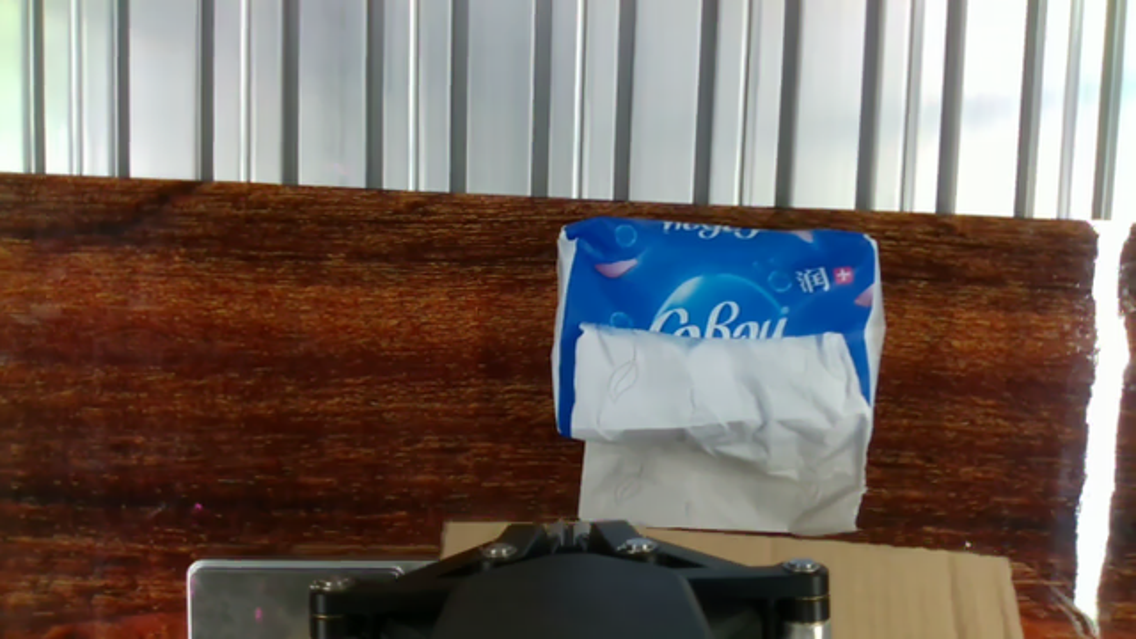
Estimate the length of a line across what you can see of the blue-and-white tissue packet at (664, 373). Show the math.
Physical size ≈ 14.3 cm
Edge pixels: (552, 367), (874, 385)
Size in the image = sqrt((874 - 552)^2 + (385 - 367)^2) = 323 px
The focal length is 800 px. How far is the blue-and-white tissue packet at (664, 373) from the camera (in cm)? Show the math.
Depth = focal length * physical size / size in the image = 800 * 14.3 / 323 = 35.4 cm
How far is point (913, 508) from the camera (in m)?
0.412
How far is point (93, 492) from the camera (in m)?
0.399
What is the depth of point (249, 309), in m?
0.395
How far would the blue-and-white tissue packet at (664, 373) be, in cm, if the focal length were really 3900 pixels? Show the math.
Depth = focal length * physical size / size in the image = 3900 * 14.3 / 323 = 172.7 cm
